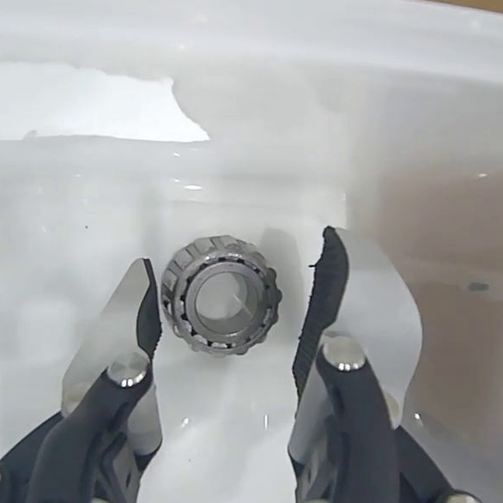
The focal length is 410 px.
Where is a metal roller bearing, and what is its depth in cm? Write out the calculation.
Position in the image: (219, 287)
Opposite edges: (173, 328), (267, 263)
Size in the image = √((267 - 173)² + (328 - 263)²) = 114 px
True size ≈ 3.5 cm
Depth = focal length · true size / size in the image = 410 · 3.5 / 114 = 12.6 cm
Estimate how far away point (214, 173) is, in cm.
13.5
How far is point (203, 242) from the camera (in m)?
0.13
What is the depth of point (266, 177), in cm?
13.7
